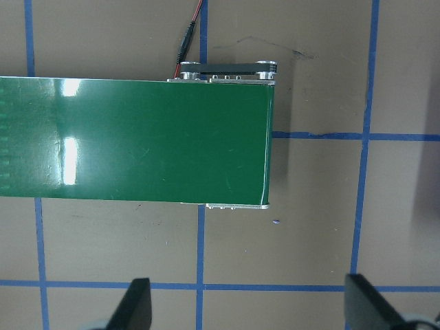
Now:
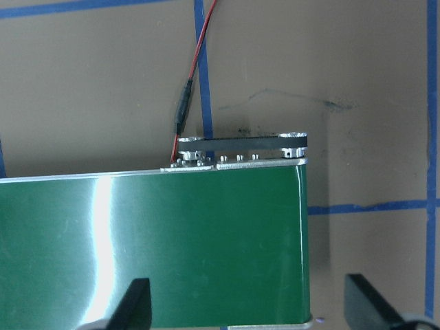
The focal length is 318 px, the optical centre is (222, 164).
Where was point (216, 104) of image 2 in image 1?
[212, 43]
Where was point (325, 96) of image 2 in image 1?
[294, 46]
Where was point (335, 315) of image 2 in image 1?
[287, 219]
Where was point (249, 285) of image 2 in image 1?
[225, 173]
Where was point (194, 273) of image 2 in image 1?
[185, 161]
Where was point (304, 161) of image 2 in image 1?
[273, 82]
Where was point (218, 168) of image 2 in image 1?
[210, 81]
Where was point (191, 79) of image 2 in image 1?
[194, 21]
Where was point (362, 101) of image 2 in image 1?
[321, 53]
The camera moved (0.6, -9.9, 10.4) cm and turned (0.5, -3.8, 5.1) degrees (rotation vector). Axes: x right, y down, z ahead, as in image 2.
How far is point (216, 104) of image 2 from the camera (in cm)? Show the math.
Match in image 1: (212, 43)
Lens distortion: small
Without the rotation = (212, 43) rotated by (-0.5, 3.8, -5.1) degrees = (223, 47)
Shift in y = 47 - 104 = -57 px
Pixels from centre = 47 - 164 = -117 px
Depth = (focal length * move down - pixels from centre * move ahead) / shift = (318 * (-9.9) - (-117) * 10.4) / (-57) = (-3148.2 - (-1216.8)) / (-57) = -1931.4 / (-57) = 33.9 cm
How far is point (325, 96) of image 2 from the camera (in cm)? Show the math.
Match in image 1: (294, 46)
Lens distortion: small
Without the rotation = (294, 46) rotated by (-0.5, 3.8, -5.1) degrees = (305, 40)
Shift in y = 40 - 96 = -56 px
Pixels from centre = 40 - 164 = -124 px
Depth = (focal length * move down - pixels from centre * move ahead) / shift = (318 * (-9.9) - (-124) * 10.4) / (-56) = (-3148.2 - (-1289.6)) / (-56) = -1858.6 / (-56) = 33.2 cm
